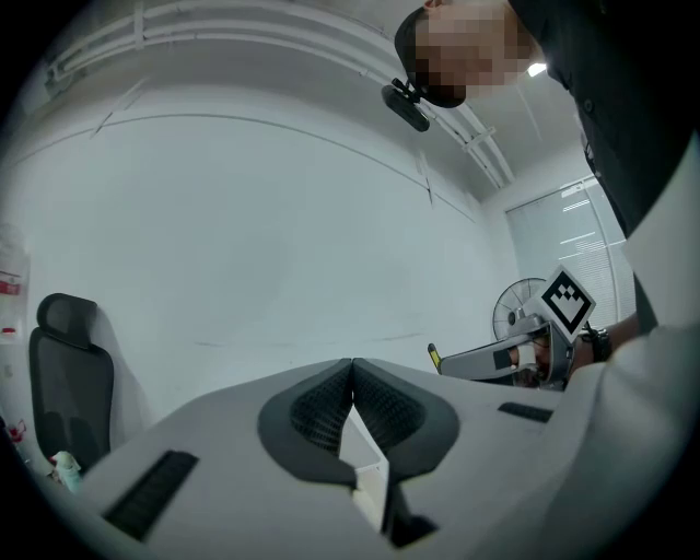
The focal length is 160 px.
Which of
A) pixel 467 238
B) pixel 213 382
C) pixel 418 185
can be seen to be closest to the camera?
pixel 213 382

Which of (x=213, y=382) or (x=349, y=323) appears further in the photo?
(x=349, y=323)

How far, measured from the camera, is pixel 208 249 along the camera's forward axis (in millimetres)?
460

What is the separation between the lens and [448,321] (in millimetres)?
1001

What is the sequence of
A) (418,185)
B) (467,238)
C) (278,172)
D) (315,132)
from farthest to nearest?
(467,238) > (418,185) > (315,132) > (278,172)

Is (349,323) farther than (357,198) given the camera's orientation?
No

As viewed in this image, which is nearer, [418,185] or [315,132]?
[315,132]

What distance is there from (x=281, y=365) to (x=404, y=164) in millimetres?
1503

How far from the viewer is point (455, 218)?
1.344 metres

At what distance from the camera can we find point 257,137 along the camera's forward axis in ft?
1.955

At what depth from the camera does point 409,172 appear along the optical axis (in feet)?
3.677

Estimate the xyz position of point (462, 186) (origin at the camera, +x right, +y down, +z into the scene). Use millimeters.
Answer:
(1395, -1173, 1671)

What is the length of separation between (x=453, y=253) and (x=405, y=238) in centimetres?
56.1

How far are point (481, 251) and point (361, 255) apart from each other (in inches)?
63.29

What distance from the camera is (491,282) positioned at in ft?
5.047

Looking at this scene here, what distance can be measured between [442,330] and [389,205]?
85.0 centimetres

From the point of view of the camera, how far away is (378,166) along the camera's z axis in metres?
0.953

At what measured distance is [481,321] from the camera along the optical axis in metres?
1.262

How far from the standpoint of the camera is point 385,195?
91.9 cm

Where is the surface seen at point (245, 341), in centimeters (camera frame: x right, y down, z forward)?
(-34.6, 20.4, 47.2)

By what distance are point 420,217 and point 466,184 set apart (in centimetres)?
158.6

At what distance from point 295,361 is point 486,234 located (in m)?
2.442

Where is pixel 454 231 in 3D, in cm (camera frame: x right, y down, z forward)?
(90.6, -42.6, 127.2)
